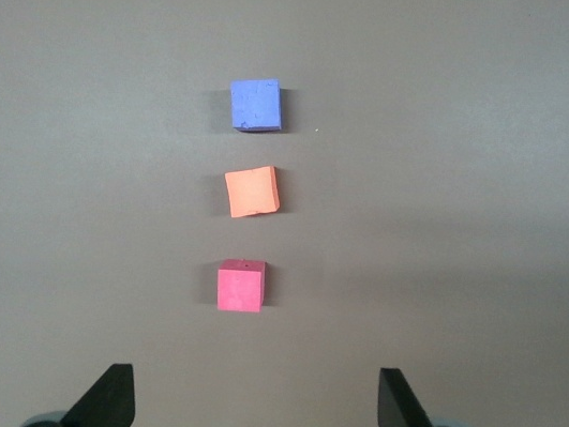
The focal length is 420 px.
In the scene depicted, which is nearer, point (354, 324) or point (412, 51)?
point (412, 51)

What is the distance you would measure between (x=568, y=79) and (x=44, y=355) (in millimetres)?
884

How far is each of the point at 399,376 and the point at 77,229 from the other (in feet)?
1.973

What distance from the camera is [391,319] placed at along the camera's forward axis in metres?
0.625

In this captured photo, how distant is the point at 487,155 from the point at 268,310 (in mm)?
391

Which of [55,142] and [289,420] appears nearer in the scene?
[55,142]

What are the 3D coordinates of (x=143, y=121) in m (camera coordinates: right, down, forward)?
(-0.204, -0.132, 0.603)

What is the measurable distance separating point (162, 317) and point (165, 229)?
139 millimetres

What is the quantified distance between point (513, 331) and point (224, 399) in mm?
463

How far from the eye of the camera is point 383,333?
0.628 metres

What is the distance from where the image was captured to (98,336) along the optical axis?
64.5cm

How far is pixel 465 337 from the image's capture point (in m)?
0.625

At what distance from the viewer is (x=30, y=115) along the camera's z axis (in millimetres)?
607

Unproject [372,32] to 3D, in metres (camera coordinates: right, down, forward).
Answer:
(0.120, -0.247, 0.579)

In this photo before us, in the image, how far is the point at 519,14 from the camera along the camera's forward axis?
0.570 meters

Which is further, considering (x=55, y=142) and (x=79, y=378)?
(x=79, y=378)

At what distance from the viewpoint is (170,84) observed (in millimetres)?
596

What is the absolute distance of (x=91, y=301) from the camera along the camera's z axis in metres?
0.638

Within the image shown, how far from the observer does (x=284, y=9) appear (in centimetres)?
57.9

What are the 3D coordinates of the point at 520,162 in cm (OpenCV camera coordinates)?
(33.5, -7.3, 59.2)

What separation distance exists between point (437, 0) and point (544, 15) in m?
0.145
